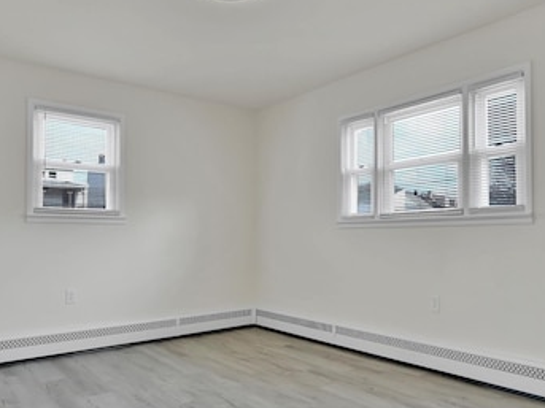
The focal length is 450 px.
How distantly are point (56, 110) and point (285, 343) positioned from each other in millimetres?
3089

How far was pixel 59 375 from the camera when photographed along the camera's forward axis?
3.63 meters

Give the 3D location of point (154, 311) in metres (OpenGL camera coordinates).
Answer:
(-1.21, -1.15, -4.84)

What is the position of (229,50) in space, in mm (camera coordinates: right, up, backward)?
(-335, 1271, -3911)

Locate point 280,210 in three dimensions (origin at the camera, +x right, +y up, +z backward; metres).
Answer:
(0.12, -0.09, -5.24)

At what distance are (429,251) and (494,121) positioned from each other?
1107 mm

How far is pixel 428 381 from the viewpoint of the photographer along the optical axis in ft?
10.4

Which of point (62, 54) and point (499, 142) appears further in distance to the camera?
point (62, 54)

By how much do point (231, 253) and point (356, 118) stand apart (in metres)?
2.21

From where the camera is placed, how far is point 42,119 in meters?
4.38

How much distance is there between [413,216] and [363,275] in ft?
2.59

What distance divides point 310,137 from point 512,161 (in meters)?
2.24

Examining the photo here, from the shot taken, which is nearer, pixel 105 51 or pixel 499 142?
pixel 499 142

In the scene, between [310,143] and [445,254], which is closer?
[445,254]

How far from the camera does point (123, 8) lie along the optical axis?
326 centimetres

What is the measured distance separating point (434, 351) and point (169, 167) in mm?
3280

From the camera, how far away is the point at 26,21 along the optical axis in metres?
3.50

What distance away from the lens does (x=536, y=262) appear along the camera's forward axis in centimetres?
287

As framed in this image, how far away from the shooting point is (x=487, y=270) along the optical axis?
3.15 meters

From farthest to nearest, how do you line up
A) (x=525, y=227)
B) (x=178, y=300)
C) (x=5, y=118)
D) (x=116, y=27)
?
(x=178, y=300) > (x=5, y=118) > (x=116, y=27) > (x=525, y=227)

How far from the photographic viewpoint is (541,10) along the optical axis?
295cm

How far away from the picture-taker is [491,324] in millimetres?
3088

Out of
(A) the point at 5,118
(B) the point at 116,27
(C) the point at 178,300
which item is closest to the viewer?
(B) the point at 116,27
